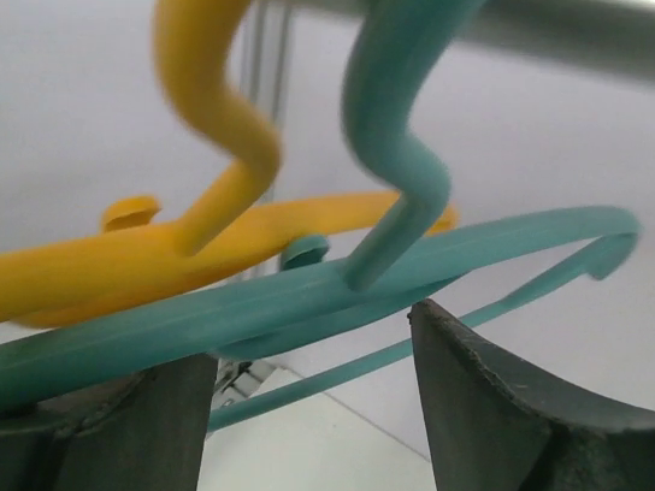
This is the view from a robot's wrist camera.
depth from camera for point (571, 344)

43.0 cm

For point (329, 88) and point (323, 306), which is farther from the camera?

point (329, 88)

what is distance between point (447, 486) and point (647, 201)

31.8 cm

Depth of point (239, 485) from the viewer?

53.7 cm

